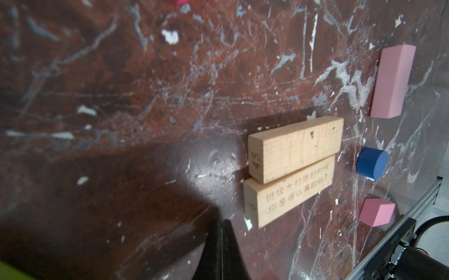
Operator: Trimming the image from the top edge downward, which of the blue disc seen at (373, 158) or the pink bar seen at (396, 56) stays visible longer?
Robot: the blue disc
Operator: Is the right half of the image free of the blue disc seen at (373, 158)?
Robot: no
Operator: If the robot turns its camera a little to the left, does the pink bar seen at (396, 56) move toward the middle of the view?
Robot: no
